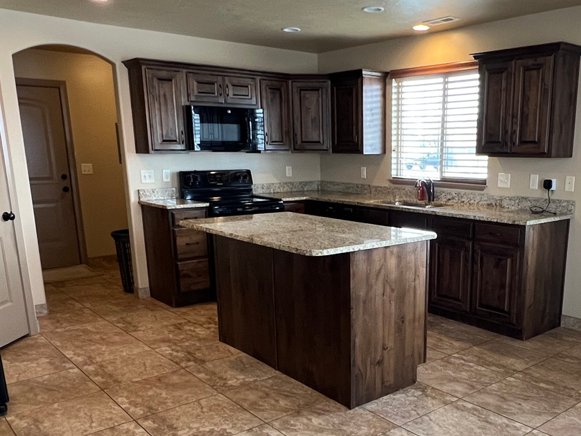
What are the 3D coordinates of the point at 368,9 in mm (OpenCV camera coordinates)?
(666, -1585, 4561)

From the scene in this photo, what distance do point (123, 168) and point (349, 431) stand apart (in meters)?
3.73

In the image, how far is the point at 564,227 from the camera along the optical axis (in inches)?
165

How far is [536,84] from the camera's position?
4.21m

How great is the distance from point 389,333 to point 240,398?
0.96 metres

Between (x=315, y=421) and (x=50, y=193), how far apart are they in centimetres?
519

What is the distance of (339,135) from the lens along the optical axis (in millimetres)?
6297

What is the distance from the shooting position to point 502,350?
12.5 ft

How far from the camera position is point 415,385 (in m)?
3.30

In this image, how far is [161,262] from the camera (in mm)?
5484

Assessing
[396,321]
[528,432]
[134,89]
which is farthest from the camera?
[134,89]

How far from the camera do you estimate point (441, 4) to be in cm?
433

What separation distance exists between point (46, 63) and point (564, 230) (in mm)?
5808

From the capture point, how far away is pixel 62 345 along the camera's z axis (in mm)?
4414

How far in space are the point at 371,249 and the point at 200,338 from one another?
1.95 meters

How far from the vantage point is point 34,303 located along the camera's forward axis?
15.8ft

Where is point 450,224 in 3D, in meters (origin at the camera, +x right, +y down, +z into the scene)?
(1.36, 0.07, 4.52)

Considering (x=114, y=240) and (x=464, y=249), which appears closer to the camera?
(x=464, y=249)

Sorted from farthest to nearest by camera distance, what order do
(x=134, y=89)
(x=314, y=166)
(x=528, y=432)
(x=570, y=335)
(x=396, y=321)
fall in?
1. (x=314, y=166)
2. (x=134, y=89)
3. (x=570, y=335)
4. (x=396, y=321)
5. (x=528, y=432)

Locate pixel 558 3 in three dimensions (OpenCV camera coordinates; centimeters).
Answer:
(203, -157, 411)

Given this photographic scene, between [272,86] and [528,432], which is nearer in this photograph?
[528,432]

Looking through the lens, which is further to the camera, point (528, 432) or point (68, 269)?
point (68, 269)

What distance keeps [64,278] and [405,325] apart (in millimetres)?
4769
